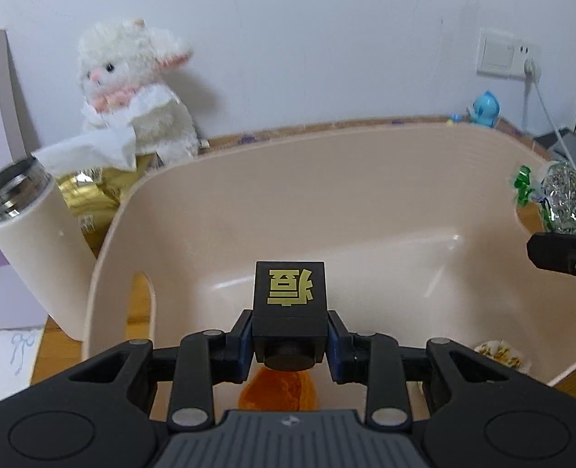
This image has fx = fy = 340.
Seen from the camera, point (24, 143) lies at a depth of 437 millimetres.
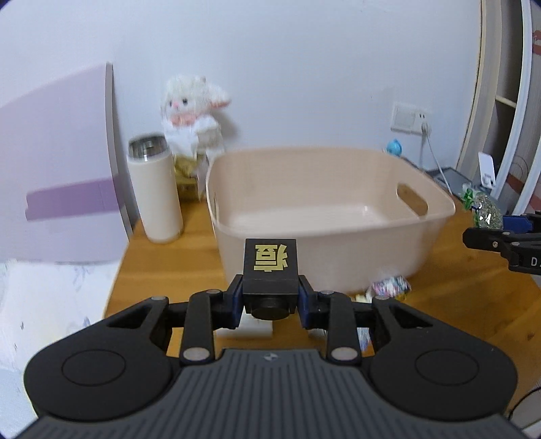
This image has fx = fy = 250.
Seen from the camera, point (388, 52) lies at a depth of 540 millimetres.
